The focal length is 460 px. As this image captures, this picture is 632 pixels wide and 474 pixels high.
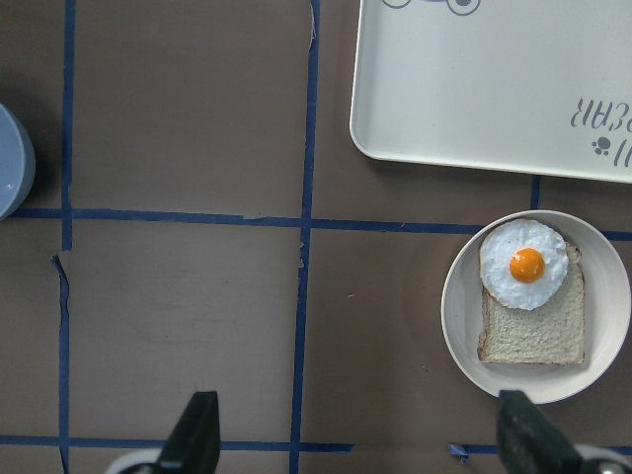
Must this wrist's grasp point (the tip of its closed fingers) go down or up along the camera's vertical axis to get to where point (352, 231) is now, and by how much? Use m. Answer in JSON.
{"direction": "up", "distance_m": 0.065}

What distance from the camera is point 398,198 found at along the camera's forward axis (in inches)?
18.67

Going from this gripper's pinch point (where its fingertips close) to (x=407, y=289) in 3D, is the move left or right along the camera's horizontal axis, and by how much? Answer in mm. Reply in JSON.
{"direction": "right", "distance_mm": 81}

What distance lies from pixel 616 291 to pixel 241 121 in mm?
421

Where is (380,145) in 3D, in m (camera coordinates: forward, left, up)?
(0.468, -0.063, 0.095)

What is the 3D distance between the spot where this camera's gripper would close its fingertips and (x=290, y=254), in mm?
318

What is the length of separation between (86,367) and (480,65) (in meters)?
0.509

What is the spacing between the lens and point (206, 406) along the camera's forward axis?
0.135m

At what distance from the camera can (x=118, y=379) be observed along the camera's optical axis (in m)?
0.472

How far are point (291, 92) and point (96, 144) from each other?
0.663 ft

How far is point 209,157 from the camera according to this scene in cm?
46.3

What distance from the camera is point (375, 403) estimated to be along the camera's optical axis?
0.487 m

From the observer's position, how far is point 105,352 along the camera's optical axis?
1.541ft

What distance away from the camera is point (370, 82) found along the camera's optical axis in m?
0.464

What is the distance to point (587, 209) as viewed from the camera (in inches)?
19.11

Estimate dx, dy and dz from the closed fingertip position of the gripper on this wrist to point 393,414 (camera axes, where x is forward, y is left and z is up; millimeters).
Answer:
(328, -67, -130)

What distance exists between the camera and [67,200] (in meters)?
0.459

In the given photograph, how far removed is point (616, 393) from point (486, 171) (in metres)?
0.285

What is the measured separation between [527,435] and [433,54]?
1.386ft

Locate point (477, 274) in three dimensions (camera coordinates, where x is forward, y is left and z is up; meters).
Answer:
(0.478, -0.166, -0.037)

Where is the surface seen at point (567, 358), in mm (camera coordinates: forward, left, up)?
(472, -256, -124)

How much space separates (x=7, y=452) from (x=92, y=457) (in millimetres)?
87
